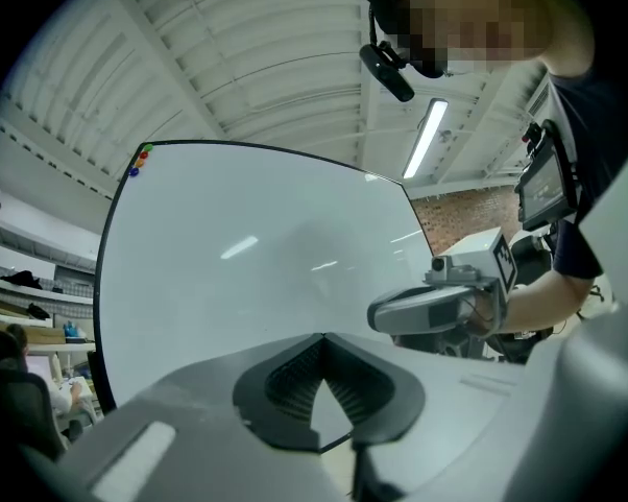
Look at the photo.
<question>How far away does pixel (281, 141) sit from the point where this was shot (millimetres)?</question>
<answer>~1524 millimetres</answer>
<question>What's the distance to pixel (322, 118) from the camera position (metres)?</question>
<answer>~1.33 metres</answer>
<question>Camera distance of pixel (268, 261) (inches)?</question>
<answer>~14 inches</answer>
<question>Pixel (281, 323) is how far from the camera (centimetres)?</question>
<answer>~32 centimetres</answer>
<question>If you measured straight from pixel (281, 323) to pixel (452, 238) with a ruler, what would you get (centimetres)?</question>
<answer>~295 centimetres</answer>
